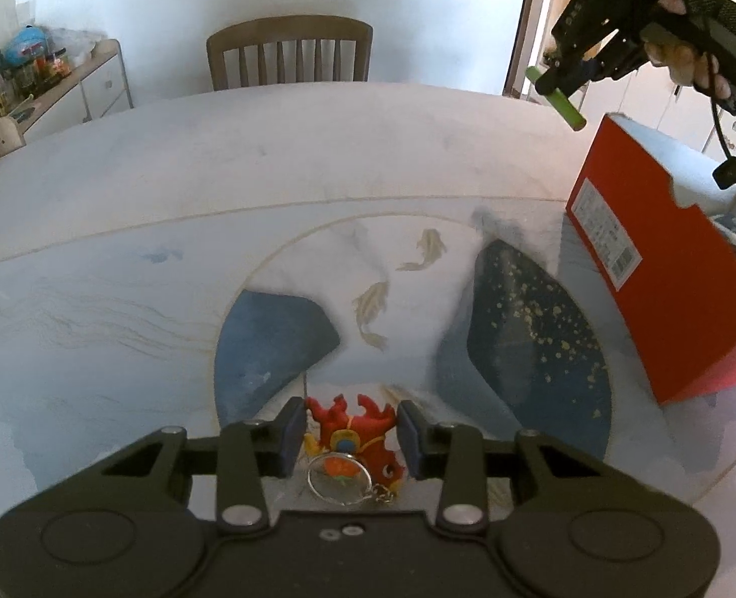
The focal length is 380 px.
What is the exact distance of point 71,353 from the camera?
0.571 ft

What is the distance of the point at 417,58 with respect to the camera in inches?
38.62

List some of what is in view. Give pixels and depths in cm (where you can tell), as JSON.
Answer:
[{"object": "tube", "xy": [556, 98]}, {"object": "small clasp", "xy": [384, 493], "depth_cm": 14.0}]

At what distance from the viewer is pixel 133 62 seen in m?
0.75

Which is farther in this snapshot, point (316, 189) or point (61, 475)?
point (316, 189)

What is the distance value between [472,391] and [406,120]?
1.021 ft

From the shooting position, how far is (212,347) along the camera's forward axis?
188 millimetres

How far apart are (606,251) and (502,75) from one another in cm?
113.5

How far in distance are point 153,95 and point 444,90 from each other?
0.90m

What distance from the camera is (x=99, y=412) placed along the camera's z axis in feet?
0.51

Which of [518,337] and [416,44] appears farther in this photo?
[416,44]

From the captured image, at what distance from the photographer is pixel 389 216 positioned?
267 mm

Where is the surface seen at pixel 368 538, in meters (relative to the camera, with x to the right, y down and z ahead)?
(0.000, 0.040, 0.053)

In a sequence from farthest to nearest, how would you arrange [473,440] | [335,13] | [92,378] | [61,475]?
[335,13] → [92,378] → [61,475] → [473,440]

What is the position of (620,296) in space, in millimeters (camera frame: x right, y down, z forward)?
(186, -4, 230)

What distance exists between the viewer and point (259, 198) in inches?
10.69

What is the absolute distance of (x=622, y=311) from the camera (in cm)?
22.7

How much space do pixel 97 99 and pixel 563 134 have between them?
3.229 feet
